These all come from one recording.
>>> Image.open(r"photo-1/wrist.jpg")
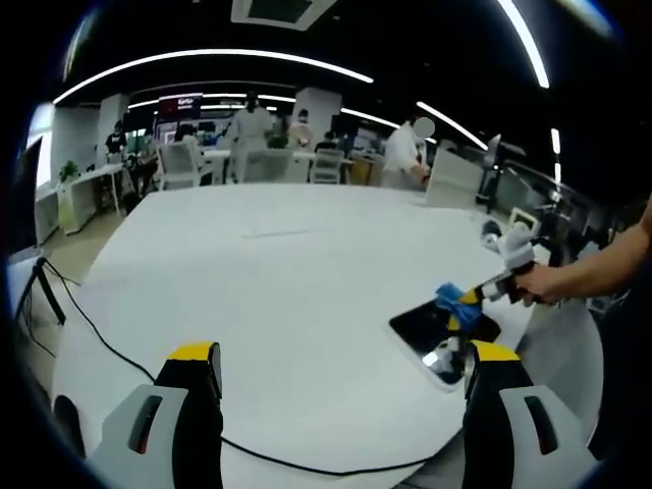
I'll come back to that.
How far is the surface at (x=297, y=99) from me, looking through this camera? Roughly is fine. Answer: About 5.02 meters.
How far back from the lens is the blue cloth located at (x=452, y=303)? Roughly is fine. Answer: About 0.39 meters.
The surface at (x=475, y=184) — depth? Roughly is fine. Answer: About 1.43 meters.
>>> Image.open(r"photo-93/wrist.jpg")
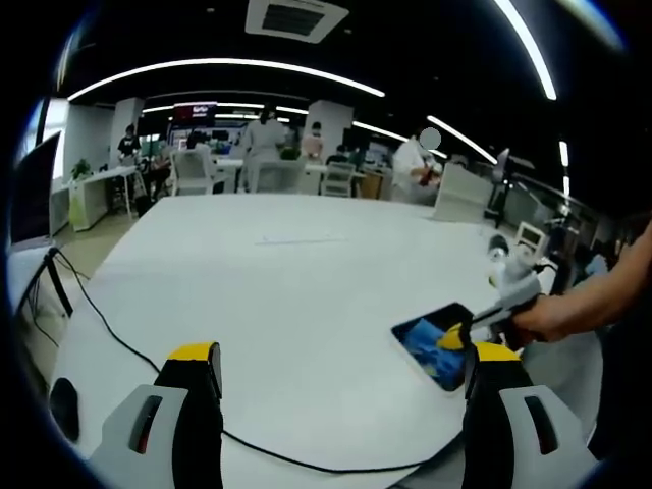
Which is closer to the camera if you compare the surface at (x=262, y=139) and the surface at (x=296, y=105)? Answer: The surface at (x=262, y=139).
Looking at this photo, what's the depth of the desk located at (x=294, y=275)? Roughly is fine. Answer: About 0.47 meters.
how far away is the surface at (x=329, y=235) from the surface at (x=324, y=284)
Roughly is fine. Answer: About 0.29 meters.
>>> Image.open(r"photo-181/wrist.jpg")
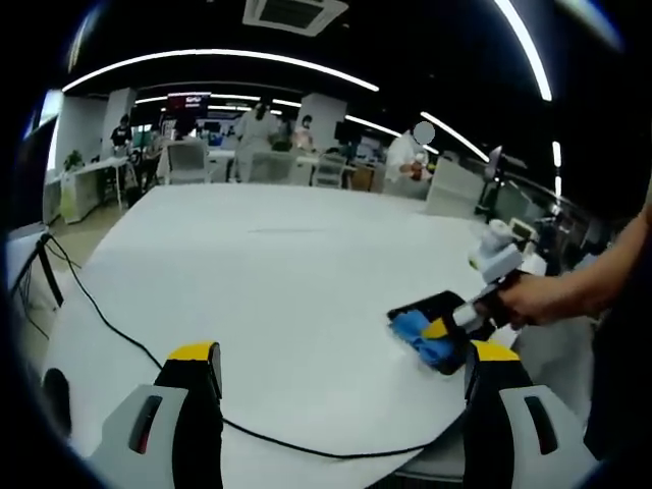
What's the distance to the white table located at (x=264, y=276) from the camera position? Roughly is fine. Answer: About 0.40 meters.
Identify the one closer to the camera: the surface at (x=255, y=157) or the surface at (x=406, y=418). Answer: The surface at (x=406, y=418).
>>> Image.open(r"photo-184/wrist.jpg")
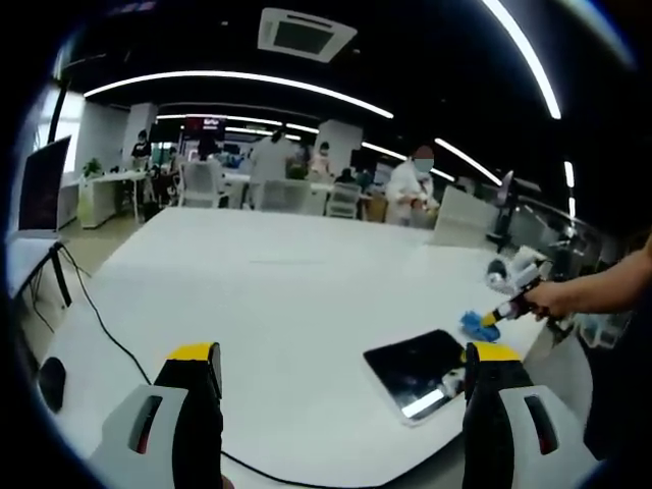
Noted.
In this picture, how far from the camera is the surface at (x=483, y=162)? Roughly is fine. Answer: About 4.97 meters.
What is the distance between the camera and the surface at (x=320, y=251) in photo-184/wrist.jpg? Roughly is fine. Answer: About 0.78 meters.
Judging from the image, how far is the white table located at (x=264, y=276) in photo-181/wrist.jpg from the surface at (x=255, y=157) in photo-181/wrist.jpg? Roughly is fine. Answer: About 1.49 meters.
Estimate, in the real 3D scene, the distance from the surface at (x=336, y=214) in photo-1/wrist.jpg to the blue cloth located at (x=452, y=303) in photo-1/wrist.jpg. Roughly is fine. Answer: About 0.55 meters.
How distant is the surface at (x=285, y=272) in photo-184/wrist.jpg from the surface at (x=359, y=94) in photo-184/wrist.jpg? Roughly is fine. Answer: About 4.68 meters.
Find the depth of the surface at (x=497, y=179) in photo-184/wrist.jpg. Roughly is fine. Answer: About 4.90 meters.
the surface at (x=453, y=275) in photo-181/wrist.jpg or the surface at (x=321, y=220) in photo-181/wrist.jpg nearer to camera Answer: The surface at (x=453, y=275) in photo-181/wrist.jpg.
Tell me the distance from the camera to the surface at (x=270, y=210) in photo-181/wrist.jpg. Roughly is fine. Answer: About 0.75 meters.
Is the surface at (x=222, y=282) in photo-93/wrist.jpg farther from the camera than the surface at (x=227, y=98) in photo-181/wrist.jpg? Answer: No.
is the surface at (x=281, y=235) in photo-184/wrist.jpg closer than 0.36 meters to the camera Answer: No.
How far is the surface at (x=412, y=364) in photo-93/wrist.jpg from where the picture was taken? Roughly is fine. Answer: About 0.29 meters.
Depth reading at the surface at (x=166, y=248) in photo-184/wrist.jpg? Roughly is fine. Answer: About 0.52 meters.
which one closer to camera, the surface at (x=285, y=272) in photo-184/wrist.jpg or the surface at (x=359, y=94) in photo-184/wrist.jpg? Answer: The surface at (x=285, y=272) in photo-184/wrist.jpg.
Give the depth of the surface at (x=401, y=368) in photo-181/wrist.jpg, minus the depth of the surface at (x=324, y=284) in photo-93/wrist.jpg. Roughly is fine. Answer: -0.19 meters.
